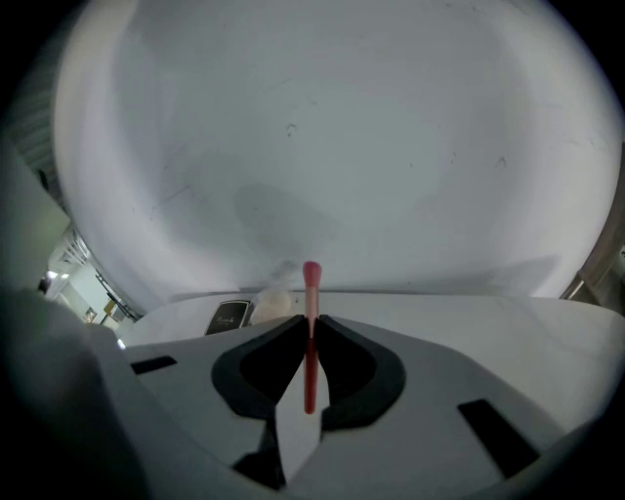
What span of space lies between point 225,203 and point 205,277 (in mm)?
163

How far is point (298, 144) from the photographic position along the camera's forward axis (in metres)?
0.093

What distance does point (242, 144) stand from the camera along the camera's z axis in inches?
3.76

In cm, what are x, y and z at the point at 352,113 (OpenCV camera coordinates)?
(2.6, -8.6, 7.6)

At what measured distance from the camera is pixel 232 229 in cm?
14.8

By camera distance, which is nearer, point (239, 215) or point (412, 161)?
point (412, 161)

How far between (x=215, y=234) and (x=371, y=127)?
0.186 meters

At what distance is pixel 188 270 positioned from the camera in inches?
8.57

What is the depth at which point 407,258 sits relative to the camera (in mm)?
141

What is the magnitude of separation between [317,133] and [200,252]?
0.207 meters

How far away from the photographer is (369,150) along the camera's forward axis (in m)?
0.089

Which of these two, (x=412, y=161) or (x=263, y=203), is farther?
(x=263, y=203)

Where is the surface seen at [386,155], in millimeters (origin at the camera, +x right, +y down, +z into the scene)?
(52, -64, 89)

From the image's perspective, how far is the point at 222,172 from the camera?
111mm

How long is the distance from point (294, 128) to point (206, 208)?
12.1 cm

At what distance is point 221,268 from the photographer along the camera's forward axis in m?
0.193

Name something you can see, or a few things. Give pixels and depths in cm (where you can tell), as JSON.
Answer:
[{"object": "pink makeup brush", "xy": [312, 282]}, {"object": "compact", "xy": [229, 314], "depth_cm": 16.4}, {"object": "pale puff", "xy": [273, 303]}]
